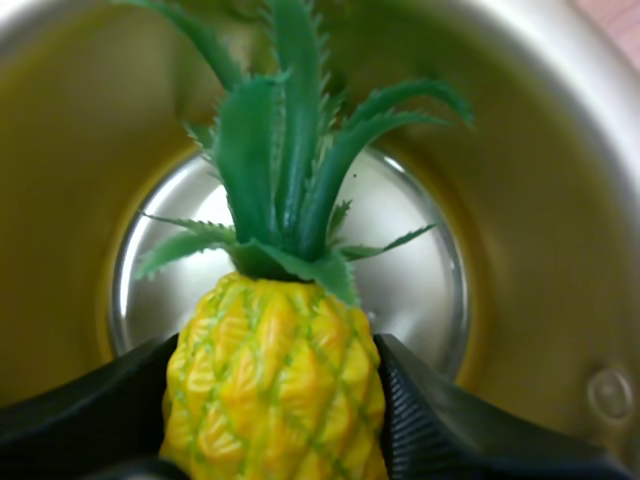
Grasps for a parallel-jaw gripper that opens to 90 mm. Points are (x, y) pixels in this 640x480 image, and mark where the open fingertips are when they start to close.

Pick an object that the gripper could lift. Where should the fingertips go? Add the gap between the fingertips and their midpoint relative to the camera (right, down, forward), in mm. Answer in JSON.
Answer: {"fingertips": [[190, 184], [198, 299]], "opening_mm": 41, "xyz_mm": [-45, -1, 136]}

